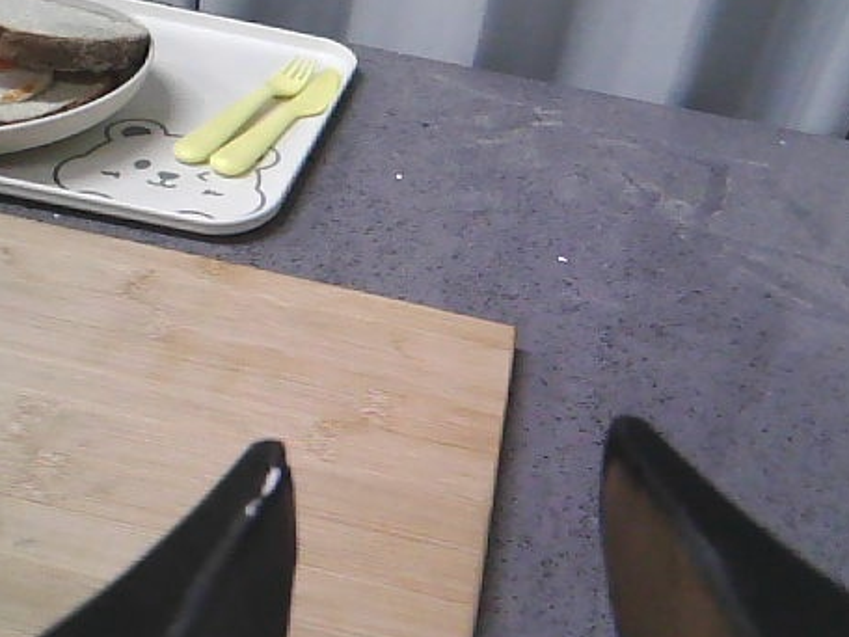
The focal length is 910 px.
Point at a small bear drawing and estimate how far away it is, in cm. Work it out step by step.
Pixel: (131, 166)
Edge pixels: (88, 150), (259, 188)
Size in pixels = sqrt((259 - 88)^2 + (188 - 150)^2) = 175 px
Actual size: about 10.2 cm
Depth = focal length * actual size / size in pixels = 910 * 10.2 / 175 = 53.0 cm
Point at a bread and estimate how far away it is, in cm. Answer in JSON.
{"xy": [36, 30], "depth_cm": 50.6}
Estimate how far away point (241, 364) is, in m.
0.385
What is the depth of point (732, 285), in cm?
52.3
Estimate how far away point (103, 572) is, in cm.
29.9
